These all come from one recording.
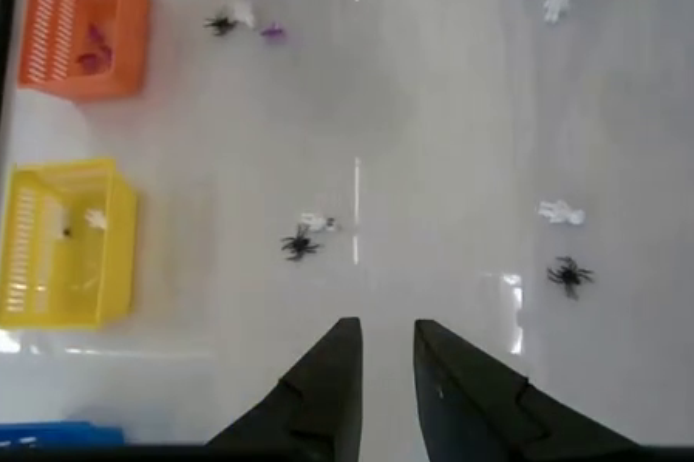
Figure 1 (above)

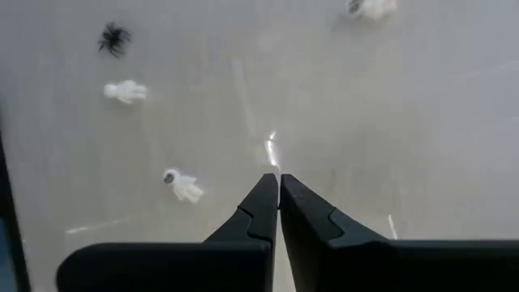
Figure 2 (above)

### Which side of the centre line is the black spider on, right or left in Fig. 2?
left

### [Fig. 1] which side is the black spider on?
right

